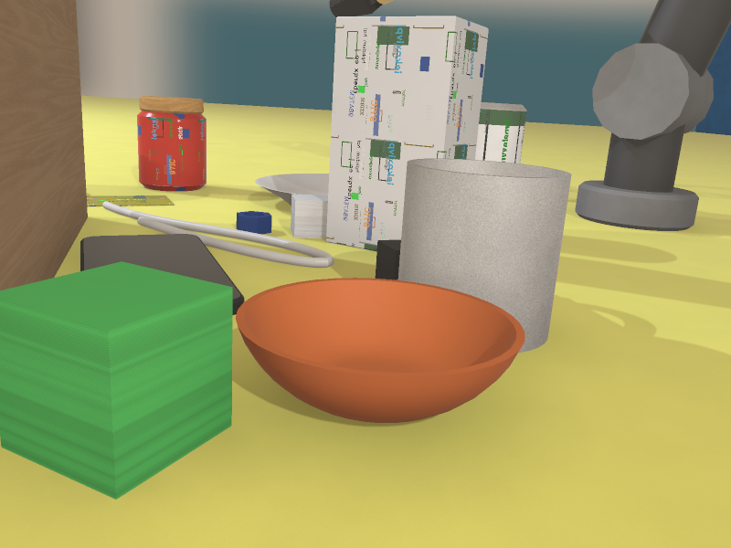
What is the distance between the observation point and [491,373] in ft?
0.665

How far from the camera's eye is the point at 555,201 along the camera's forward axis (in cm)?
28.1

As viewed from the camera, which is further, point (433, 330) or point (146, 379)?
point (433, 330)

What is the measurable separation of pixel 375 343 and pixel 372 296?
22 millimetres

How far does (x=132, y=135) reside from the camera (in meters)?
1.370

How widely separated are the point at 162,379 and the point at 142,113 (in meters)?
0.551

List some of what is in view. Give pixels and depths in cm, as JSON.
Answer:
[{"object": "mug", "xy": [487, 234], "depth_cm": 27.6}, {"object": "card", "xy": [130, 200], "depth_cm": 60.8}]

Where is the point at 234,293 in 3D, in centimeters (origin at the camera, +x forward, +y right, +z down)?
(32.6, -6.6, 1.0)

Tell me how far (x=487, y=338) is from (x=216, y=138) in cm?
128.9

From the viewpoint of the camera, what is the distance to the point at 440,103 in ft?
1.388

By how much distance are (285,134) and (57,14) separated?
52.64 inches

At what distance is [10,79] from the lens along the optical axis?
26.8 cm

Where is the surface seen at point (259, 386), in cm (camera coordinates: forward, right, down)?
(24.4, -4.0, 4.3)

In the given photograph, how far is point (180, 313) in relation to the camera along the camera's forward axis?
0.598ft

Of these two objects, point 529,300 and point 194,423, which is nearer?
point 194,423

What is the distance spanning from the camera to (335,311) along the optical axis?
0.278 metres

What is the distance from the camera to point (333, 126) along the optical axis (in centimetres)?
46.7

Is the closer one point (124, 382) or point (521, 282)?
point (124, 382)
